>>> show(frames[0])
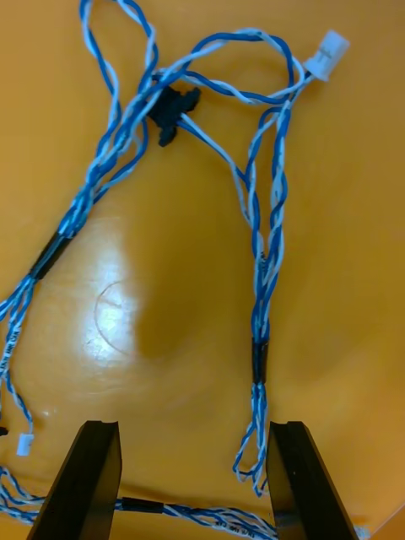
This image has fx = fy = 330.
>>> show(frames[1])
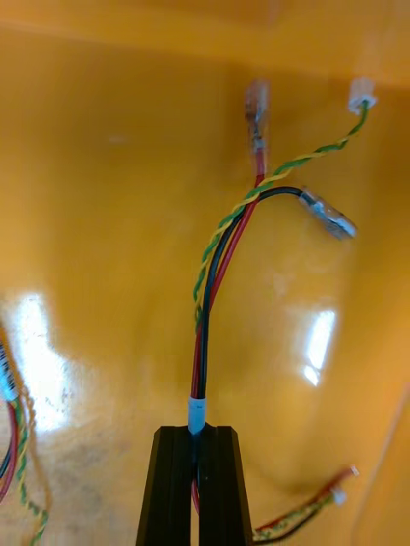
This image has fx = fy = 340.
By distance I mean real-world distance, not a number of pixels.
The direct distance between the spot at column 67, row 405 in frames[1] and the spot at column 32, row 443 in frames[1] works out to 1.9 cm.
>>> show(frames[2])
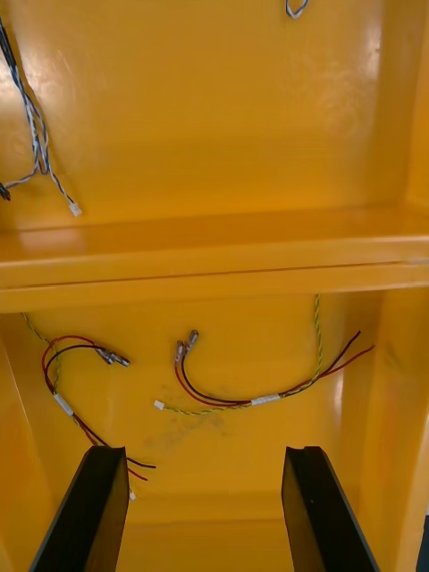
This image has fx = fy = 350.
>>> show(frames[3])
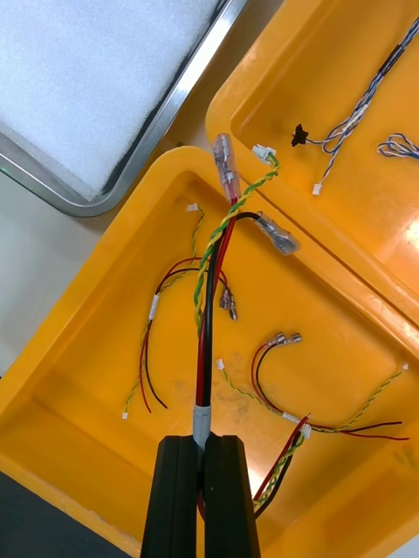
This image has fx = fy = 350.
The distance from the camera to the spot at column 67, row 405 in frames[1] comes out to 11.2 cm.
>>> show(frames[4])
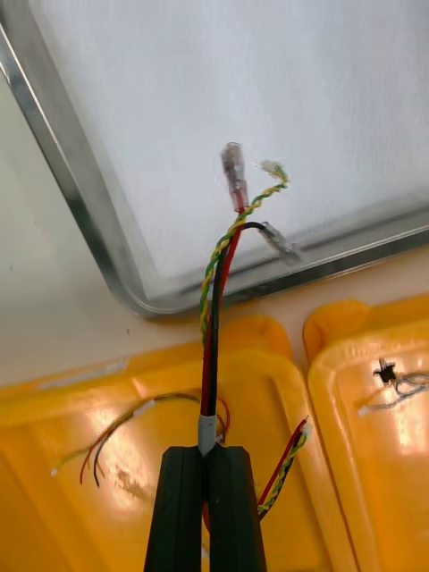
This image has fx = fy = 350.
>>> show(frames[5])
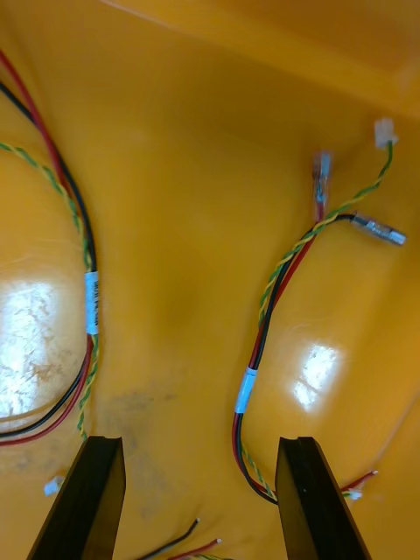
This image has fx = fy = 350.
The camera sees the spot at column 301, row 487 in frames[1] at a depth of 14.5 cm.
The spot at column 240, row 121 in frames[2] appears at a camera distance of 22.2 cm.
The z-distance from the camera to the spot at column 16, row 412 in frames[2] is 29.7 cm.
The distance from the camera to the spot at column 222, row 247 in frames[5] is 12.3 cm.
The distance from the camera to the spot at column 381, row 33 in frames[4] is 18.3 cm.
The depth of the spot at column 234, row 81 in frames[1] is 8.9 cm.
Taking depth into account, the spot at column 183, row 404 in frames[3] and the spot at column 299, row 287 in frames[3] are 15.6 cm apart.
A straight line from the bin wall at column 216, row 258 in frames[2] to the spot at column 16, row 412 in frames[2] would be 23.3 cm long.
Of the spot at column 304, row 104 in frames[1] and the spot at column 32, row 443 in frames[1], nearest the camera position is the spot at column 304, row 104 in frames[1].
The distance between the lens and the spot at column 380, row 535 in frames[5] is 16.4 cm.
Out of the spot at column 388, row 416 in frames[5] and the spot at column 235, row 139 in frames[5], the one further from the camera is the spot at column 388, row 416 in frames[5].
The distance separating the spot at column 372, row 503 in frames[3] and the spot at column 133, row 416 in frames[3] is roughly 23.2 cm.
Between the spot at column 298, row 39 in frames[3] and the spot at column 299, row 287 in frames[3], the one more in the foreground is the spot at column 298, row 39 in frames[3].
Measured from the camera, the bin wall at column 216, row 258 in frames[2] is 18.9 cm away.
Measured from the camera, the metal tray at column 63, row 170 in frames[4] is 20.1 cm away.
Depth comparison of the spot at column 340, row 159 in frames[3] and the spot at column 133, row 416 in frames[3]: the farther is the spot at column 133, row 416 in frames[3].
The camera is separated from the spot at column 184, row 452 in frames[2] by 31.9 cm.
